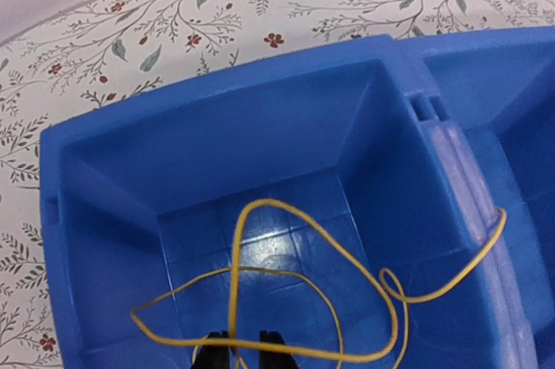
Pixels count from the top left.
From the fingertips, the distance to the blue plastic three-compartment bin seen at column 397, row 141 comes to 10 centimeters.
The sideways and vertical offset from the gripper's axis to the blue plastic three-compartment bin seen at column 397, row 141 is 6 centimeters to the right and 5 centimeters up.
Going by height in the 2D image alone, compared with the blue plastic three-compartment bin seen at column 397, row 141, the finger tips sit lower.
